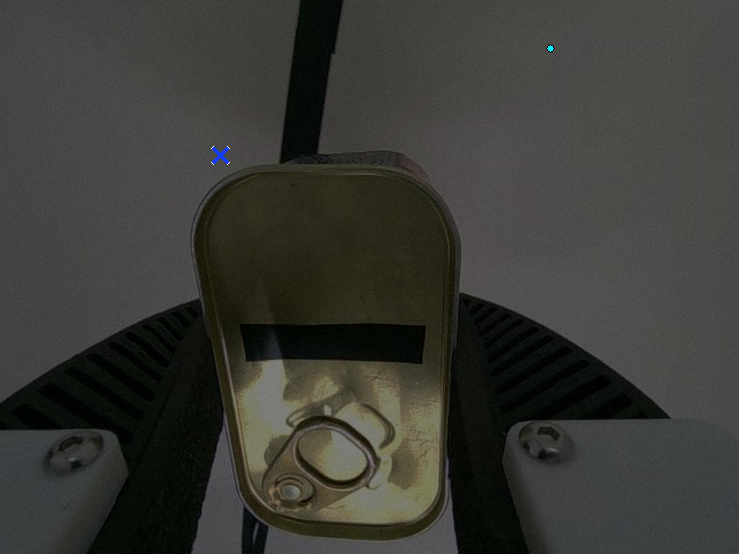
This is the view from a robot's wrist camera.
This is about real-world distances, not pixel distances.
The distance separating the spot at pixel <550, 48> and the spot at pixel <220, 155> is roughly 17 cm.
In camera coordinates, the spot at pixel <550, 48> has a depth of 22 cm.
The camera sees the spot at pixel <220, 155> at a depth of 23 cm.
